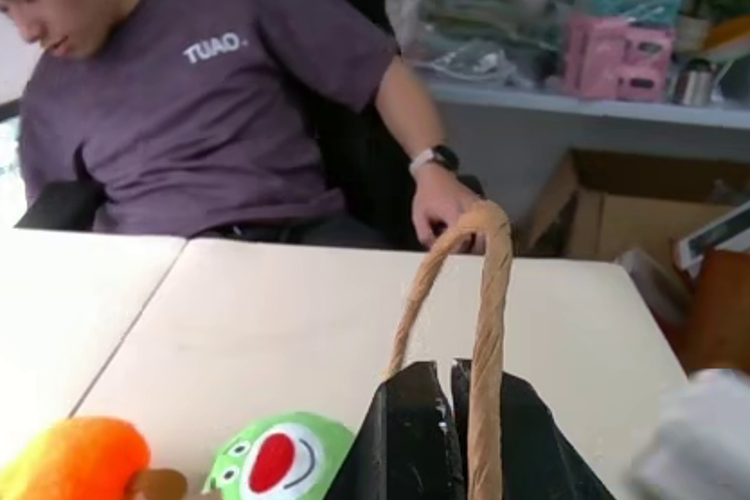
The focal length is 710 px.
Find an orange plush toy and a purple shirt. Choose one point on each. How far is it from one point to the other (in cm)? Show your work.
Orange plush toy: pixel (78, 475), depth ≈ 31.2 cm
Purple shirt: pixel (182, 116), depth ≈ 93.0 cm
Offset in the image plane ≈ 37.6 cm
Depth offset = 93.0 - 31.2 = 61.8 cm
Distance = √(offset in the image plane² + depth offset²) = √(37.6² + 61.8²) = 72.3 cm
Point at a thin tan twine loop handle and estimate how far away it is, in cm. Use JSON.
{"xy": [493, 276], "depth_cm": 8.3}
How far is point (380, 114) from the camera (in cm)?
96.8
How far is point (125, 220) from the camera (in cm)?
99.1
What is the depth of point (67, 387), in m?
0.457
